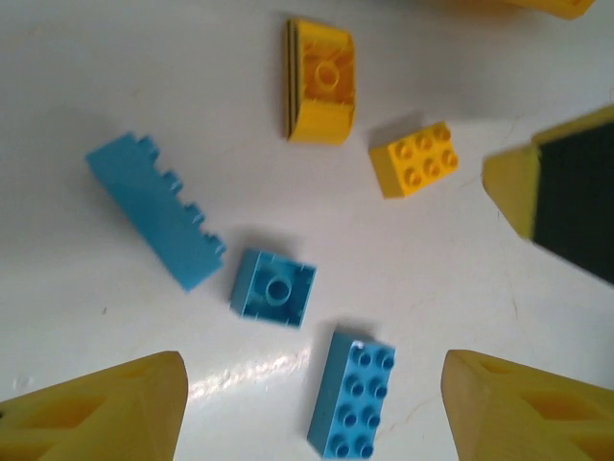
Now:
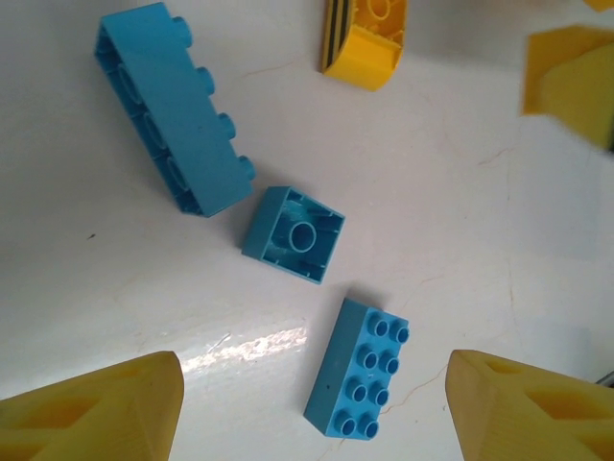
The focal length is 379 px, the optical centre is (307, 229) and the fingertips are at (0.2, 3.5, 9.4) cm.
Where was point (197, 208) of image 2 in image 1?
[180, 284]
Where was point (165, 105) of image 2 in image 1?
[139, 212]
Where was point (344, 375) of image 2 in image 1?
[336, 403]
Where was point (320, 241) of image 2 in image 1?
[296, 291]
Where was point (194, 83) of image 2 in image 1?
[161, 188]
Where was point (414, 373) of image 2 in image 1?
[415, 391]
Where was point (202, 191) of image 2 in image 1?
[179, 273]
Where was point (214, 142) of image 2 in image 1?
[183, 232]
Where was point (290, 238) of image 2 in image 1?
[266, 294]
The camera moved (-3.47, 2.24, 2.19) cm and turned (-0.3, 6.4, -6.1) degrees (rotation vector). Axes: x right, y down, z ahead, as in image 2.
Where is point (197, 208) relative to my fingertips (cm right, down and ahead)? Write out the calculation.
Match in image 1: (180, 284)
Lens distortion: small
Corrected for the turn = (180, 284) rotated by (0.3, -6.4, 6.1) degrees = (126, 268)
Shift in x = 126 - 197 = -71 px
Pixels from centre = 126 - 307 = -181 px
Depth = (focal length × move right - pixels from centre × move ahead) / shift = (379 × (-3.47) - (-181) × 2.19) / (-71) = (-1315.13 - (-396.39)) / (-71) = -918.74 / (-71) = 12.9 cm
Right of the camera = (x - centre x) × depth / focal length = (197 - 307) × 12.9 / 379 = -3.7 cm
Down from the camera = (y - centre y) × depth / focal length = (208 - 229) × 12.9 / 379 = -0.7 cm
From the fingertips = (right, down, depth) - fingertips = (-3.7, -0.7, 12.9) - (0.2, 3.5, 9.4) = (-3.9, -4.2, 3.5) cm
Between the fingers? no
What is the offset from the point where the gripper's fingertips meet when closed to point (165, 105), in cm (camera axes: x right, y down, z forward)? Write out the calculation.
Match in image 1: (139, 212)
Lens distortion: small
Corrected for the turn = (139, 212) rotated by (0.3, -6.4, 6.1) degrees = (89, 188)
Shift in y = 188 - 105 = 83 px
Pixels from centre = 188 - 229 = -41 px
Depth = (focal length × move down - pixels from centre × move ahead) / shift = (379 × 2.24 - (-41) × 2.19) / 83 = (848.96 - (-89.79)) / 83 = 938.75 / 83 = 11.3 cm
Right of the camera = (x - centre x) × depth / focal length = (165 - 307) × 11.3 / 379 = -4.2 cm
Down from the camera = (y - centre y) × depth / focal length = (105 - 229) × 11.3 / 379 = -3.7 cm
From the fingertips = (right, down, depth) - fingertips = (-4.2, -3.7, 11.3) - (0.2, 3.5, 9.4) = (-4.4, -7.2, 1.9) cm
Between the fingers? no
